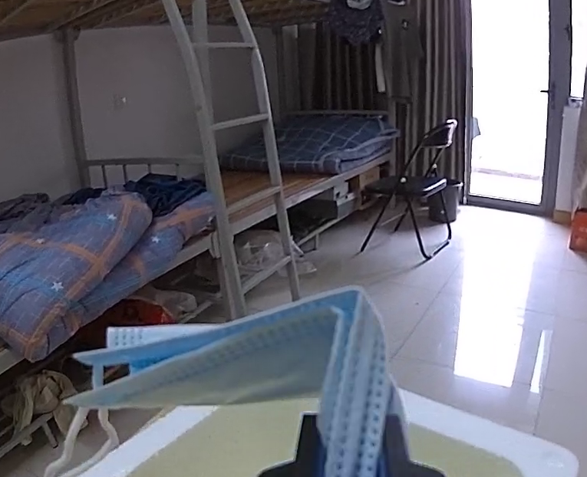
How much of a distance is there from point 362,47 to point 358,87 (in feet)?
1.069

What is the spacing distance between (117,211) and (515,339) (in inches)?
62.99

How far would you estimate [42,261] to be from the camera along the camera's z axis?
3.825 ft

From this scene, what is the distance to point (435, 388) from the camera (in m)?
1.535

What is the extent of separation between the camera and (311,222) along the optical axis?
292.7cm

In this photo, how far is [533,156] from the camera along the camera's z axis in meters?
3.181

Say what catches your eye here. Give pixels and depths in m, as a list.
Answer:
- box (549,476): 0.148 m
- blue face mask (272,361): 0.117 m

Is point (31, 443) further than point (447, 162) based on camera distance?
No

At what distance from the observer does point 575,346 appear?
166.6 centimetres

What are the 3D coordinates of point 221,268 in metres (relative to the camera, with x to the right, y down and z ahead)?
(-0.308, 0.125, 1.992)

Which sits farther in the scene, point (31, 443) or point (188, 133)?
point (188, 133)

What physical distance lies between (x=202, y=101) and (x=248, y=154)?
1.510m

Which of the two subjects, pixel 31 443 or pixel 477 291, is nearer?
pixel 31 443

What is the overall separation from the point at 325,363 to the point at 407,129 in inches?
138.47

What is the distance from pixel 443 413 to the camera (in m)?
0.192

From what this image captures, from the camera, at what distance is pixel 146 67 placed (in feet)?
8.614

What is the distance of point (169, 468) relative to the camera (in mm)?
191

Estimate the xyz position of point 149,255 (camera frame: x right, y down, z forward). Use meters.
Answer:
(-0.485, 0.048, 1.531)
